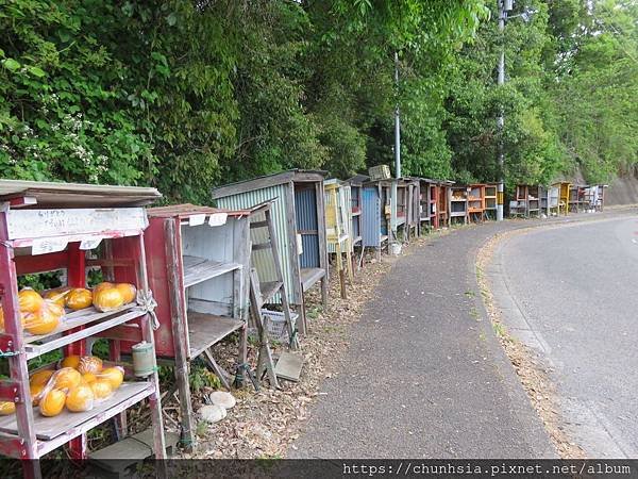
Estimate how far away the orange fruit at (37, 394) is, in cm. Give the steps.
Opposite edges: (35, 385), (35, 405)
Real size ≈ 11.9 cm
Apparent size = 405 - 385 = 20 px
Focal length ≈ 450 px
Depth = focal length · real size / apparent size = 450 · 11.9 / 20 = 267.8 cm
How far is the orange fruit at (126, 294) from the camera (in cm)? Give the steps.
Opposite edges: (115, 287), (135, 287)
Real size ≈ 13.5 cm
Apparent size = 135 - 115 = 20 px
Depth = focal length · real size / apparent size = 450 · 13.5 / 20 = 303.8 cm
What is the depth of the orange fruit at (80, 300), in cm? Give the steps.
Opposite edges: (65, 300), (92, 299)
Real size ≈ 17.1 cm
Apparent size = √((92 - 65)² + (300 - 299)²) = 27 px
Depth = focal length · real size / apparent size = 450 · 17.1 / 27 = 285.0 cm
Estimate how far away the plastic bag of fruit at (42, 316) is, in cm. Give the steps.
Opposite edges: (29, 333), (59, 305)
Real size ≈ 21.7 cm
Apparent size = √((59 - 29)² + (333 - 305)²) = 41 px
Depth = focal length · real size / apparent size = 450 · 21.7 / 41 = 238.2 cm
